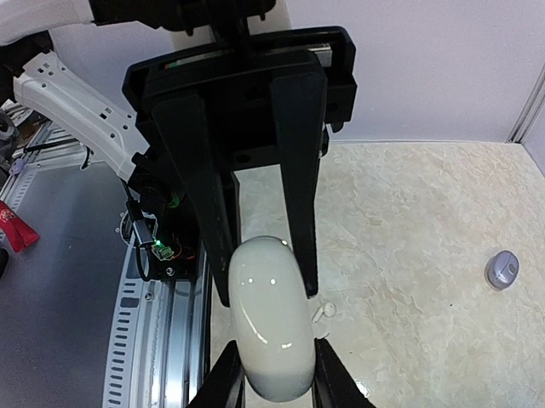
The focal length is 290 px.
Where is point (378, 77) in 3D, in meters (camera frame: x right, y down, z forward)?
(0.187, -0.223, 0.464)

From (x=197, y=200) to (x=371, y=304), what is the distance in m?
0.313

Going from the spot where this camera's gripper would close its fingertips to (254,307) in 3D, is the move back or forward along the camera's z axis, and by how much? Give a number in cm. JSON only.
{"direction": "back", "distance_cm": 1.8}

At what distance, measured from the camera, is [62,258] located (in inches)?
15.44

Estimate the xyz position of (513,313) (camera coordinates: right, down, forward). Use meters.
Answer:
(0.348, 0.161, 0.301)

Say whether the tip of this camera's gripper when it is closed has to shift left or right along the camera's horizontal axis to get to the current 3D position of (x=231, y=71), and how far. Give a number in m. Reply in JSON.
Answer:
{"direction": "left", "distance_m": 0.017}

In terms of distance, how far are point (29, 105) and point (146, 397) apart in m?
0.377

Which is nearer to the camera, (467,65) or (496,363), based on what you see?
(496,363)

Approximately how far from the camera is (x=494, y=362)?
26.5cm

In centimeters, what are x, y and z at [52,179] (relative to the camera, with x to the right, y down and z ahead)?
(-49.0, -5.1, 51.4)

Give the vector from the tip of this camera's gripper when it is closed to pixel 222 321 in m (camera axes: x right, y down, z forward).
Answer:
(-0.064, 0.094, 0.241)

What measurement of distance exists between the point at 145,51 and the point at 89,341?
46.5 centimetres

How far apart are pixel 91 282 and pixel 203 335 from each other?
19.8cm

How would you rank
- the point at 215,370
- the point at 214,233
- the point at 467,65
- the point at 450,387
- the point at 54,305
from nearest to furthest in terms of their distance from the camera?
the point at 215,370 < the point at 214,233 < the point at 450,387 < the point at 54,305 < the point at 467,65

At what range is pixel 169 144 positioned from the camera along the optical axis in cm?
9.7

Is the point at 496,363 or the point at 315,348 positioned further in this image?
the point at 496,363

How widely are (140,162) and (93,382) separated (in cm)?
29.2

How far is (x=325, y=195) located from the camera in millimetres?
451

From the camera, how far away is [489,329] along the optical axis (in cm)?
29.5

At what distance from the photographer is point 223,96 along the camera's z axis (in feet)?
0.354

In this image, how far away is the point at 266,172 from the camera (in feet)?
1.588

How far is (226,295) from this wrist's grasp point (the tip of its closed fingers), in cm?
2.7

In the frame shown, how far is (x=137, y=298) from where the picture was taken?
1.154 ft

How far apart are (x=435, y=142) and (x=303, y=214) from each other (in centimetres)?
55.1

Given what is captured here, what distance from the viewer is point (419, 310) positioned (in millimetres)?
327

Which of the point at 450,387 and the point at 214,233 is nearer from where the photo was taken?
the point at 214,233

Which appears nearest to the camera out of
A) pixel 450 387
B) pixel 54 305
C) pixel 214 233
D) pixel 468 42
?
pixel 214 233
